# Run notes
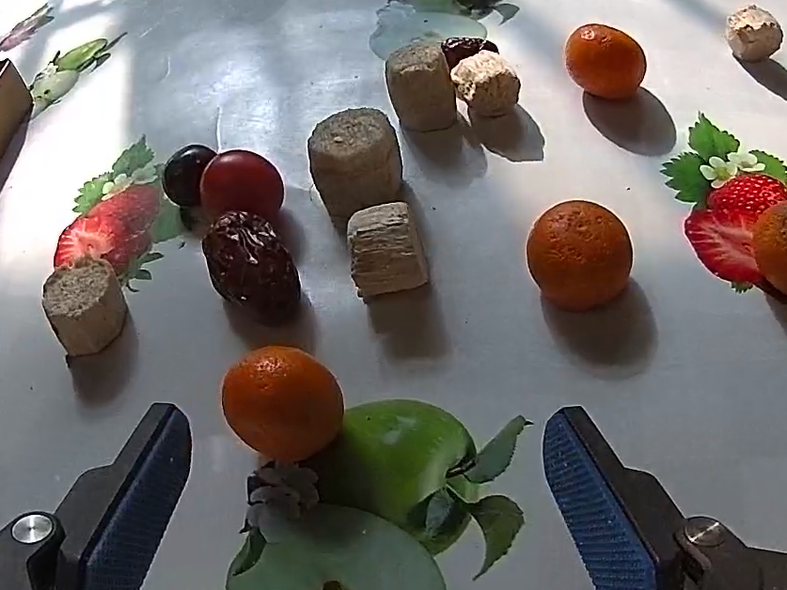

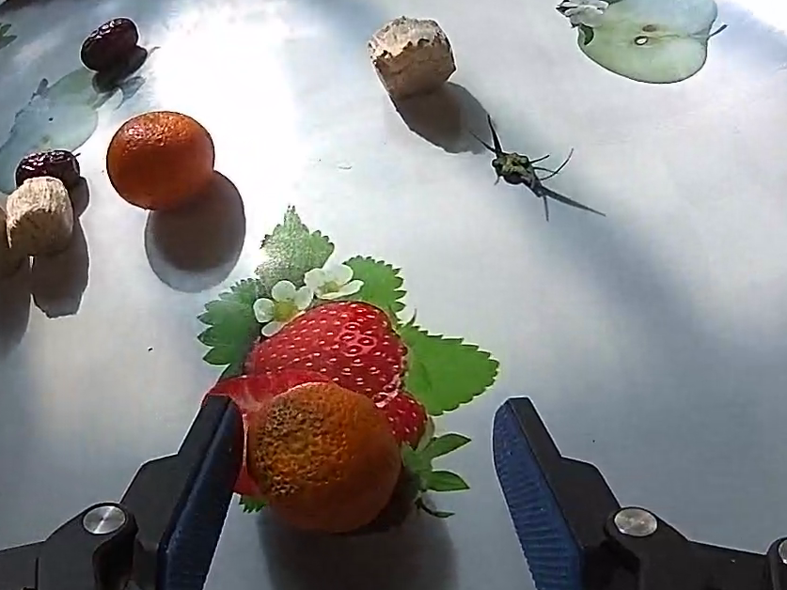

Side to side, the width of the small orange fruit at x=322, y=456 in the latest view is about 3.1 centimeters.
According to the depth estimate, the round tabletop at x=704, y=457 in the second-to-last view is 13.4 centimeters from the camera.
